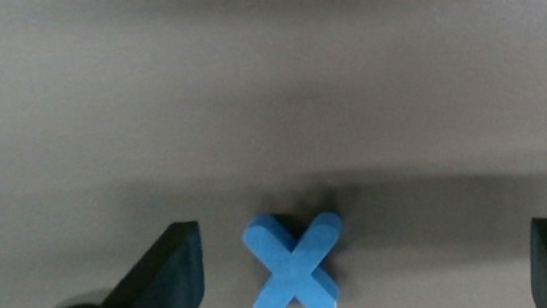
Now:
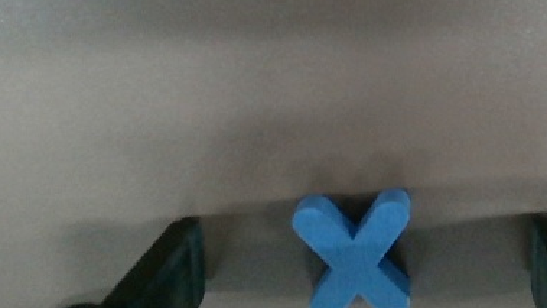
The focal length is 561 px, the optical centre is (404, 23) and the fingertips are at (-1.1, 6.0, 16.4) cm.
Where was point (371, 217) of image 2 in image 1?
[307, 236]
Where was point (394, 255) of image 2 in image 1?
[327, 264]
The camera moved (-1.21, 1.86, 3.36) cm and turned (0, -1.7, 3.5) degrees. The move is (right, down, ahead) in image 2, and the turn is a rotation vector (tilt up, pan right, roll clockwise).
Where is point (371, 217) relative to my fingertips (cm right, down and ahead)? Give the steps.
Match in image 1: (307, 236)
Lens distortion: small
With the camera's turn undone = (307, 236) rotated by (0, 1.7, -3.5) degrees = (337, 240)
Parallax in x = 337 - 371 = -34 px
Pixels from centre = 337 - 404 = -67 px
Depth = (focal length * move right - pixels from centre * move ahead) / parallax = (561 * (-1.21) - (-67) * 3.36) / (-34) = (-678.81 - (-225.12)) / (-34) = -453.69 / (-34) = 13.3 cm
Right of the camera = (x - centre x) * depth / focal length = (371 - 404) * 13.3 / 561 = -0.8 cm
Down from the camera = (y - centre y) * depth / focal length = (217 - 23) * 13.3 / 561 = 4.6 cm
From the fingertips = (right, down, depth) - fingertips = (-0.8, 4.6, 13.3) - (-1.1, 6.0, 16.4) = (0.3, -1.4, -3.1) cm
Between the fingers? maybe
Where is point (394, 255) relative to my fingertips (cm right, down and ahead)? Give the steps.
Match in image 1: (327, 264)
Lens distortion: small
With the camera's turn undone = (327, 264) rotated by (0, 1.7, -3.5) degrees = (359, 267)
Parallax in x = 359 - 394 = -35 px
Pixels from centre = 359 - 404 = -45 px
Depth = (focal length * move right - pixels from centre * move ahead) / parallax = (561 * (-1.21) - (-45) * 3.36) / (-35) = (-678.81 - (-151.2)) / (-35) = -527.61 / (-35) = 15.1 cm
Right of the camera = (x - centre x) * depth / focal length = (394 - 404) * 15.1 / 561 = -0.3 cm
Down from the camera = (y - centre y) * depth / focal length = (255 - 23) * 15.1 / 561 = 6.2 cm
From the fingertips = (right, down, depth) - fingertips = (-0.3, 6.2, 15.1) - (-1.1, 6.0, 16.4) = (0.8, 0.2, -1.3) cm
Between the fingers? yes
